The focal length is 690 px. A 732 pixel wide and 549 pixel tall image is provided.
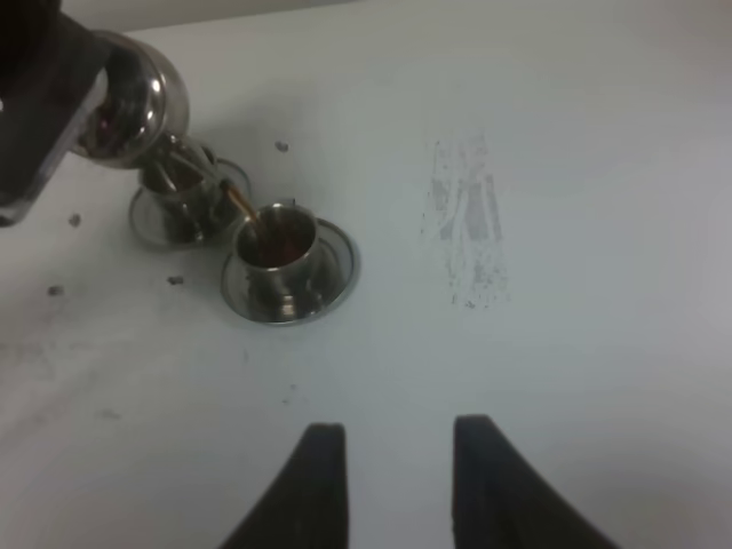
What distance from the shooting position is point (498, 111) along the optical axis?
568mm

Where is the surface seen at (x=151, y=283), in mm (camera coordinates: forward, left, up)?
(496, 152, -3)

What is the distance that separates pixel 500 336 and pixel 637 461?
0.105 meters

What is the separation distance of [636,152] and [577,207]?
0.073 metres

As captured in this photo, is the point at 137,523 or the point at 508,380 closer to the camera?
the point at 137,523

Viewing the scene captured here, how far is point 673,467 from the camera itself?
108 millimetres

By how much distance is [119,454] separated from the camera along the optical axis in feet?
0.341

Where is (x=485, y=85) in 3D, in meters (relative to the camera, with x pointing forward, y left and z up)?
(0.592, -0.105, 0.166)

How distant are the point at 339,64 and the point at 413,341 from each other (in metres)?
0.317

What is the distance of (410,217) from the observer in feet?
1.658

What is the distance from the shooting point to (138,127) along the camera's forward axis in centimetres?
39.1

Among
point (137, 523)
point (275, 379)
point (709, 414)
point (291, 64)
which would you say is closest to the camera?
point (137, 523)

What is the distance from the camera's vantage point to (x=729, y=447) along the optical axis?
10.1 cm

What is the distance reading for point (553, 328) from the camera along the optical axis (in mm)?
430

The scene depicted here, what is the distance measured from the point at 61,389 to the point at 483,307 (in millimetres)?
277

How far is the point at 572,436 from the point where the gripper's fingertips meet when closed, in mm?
293

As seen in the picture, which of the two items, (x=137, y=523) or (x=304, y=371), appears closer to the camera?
(x=137, y=523)

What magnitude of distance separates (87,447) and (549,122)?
409 millimetres

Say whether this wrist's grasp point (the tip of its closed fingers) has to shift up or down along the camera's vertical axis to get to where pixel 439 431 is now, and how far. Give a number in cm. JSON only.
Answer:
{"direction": "down", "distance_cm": 5.7}

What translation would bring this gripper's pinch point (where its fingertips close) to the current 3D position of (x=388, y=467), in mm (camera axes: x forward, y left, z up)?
(266, -9, -75)

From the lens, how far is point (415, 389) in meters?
0.415

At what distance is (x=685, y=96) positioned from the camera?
21.61 inches

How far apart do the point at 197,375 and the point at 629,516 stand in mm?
263

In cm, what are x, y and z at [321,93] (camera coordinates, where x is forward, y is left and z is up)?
(61.5, 3.7, 16.5)

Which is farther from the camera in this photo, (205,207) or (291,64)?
(291,64)

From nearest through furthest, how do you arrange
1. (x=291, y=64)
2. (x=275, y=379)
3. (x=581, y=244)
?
1. (x=275, y=379)
2. (x=581, y=244)
3. (x=291, y=64)

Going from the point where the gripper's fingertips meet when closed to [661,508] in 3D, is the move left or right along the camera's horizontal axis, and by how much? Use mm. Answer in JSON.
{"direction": "right", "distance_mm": 43}
